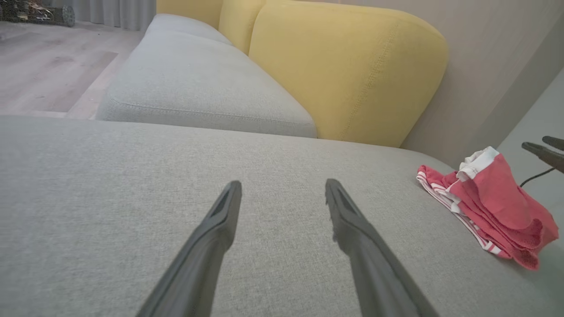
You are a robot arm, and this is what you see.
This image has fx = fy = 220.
Pixel <226, 297> — depth? Measure in mm. Digits only. 149
Pick the nearer of pixel <465, 58> and pixel <289, 160>. pixel <289, 160>
For this photo, is pixel <124, 35> or pixel <520, 225> closer to the camera? pixel <520, 225>
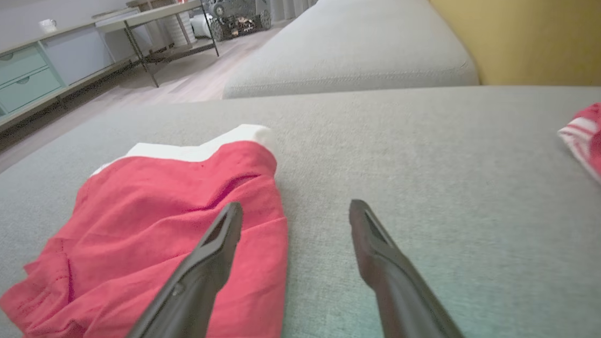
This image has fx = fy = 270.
Pixel <20, 21> — depth? Measure in mm. Digits only. 1768
Pick the nearer of pixel <557, 60> and pixel <578, 135>. pixel <578, 135>
For this photo, is pixel <375, 235> or pixel <465, 82> closer to the camera? pixel <375, 235>
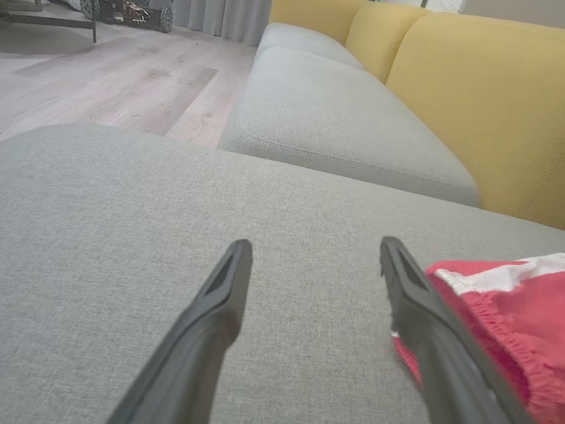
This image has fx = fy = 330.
Pixel <463, 335> — depth? Measure in mm. Digits only. 66
Pick the nearer of pixel <336, 171> and pixel <164, 212>. pixel <164, 212>
For this photo, is pixel <287, 74> or pixel <41, 141> closer to the camera? pixel <41, 141>
